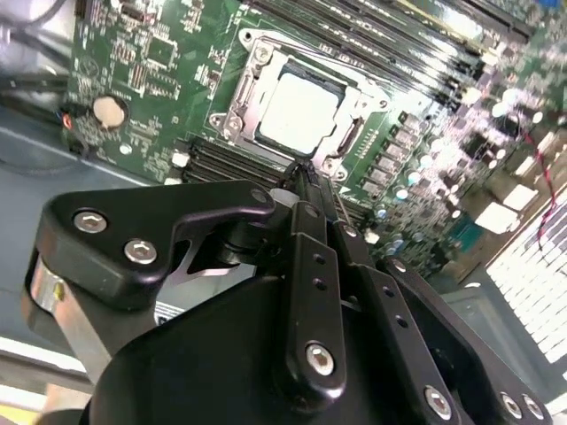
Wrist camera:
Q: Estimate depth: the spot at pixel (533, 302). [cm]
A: The camera is 20.5 centimetres from the spot at pixel (533, 302).
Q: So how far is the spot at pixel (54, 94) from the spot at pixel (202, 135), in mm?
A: Estimated: 110 millimetres.
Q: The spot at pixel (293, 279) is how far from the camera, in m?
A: It's about 0.083 metres away.
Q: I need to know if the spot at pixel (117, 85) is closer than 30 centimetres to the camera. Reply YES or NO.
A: YES
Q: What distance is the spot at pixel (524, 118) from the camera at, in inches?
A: I'd say 8.9 inches.
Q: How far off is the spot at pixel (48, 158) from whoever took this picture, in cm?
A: About 23.5 centimetres from the camera.
